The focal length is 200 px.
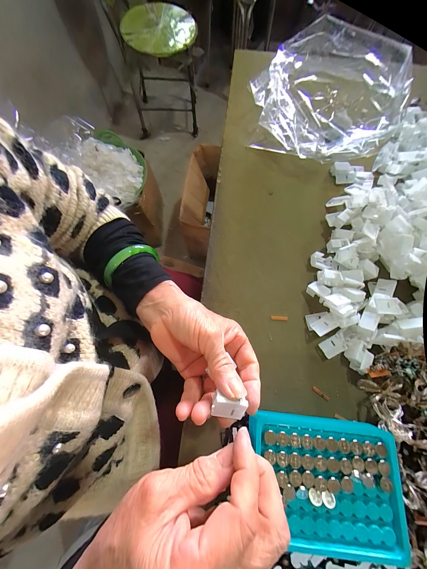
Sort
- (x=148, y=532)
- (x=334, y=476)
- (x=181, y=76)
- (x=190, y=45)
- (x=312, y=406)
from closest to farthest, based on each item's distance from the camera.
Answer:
(x=148, y=532), (x=334, y=476), (x=312, y=406), (x=190, y=45), (x=181, y=76)

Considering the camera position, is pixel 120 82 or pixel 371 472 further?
pixel 120 82

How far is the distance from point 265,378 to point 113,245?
0.247 metres

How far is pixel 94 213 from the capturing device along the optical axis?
0.854 feet

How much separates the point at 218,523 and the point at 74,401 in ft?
0.439

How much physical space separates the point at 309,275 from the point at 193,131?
1487mm

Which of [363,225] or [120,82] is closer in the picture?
[363,225]

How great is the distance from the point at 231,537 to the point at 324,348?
0.668 feet

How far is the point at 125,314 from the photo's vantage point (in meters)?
0.279

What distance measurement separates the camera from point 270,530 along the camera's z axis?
0.115 metres

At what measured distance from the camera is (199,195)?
0.900 meters

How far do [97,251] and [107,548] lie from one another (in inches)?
10.06

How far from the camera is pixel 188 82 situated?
1197 millimetres

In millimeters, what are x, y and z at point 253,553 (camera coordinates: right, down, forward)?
(21, 145, 110)

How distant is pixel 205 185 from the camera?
3.084ft

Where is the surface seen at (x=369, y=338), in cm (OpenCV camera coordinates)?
(18.6, 6.4, 24.4)

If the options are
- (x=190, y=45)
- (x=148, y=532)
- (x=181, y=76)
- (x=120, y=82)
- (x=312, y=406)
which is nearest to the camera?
(x=148, y=532)

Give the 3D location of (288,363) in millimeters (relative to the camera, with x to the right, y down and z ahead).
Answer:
(93, 98, 252)

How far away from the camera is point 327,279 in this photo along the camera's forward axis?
0.882ft

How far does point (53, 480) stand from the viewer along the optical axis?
171 mm

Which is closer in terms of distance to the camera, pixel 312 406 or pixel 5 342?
pixel 5 342

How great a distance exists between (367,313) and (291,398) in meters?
0.138

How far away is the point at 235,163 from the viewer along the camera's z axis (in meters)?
0.348
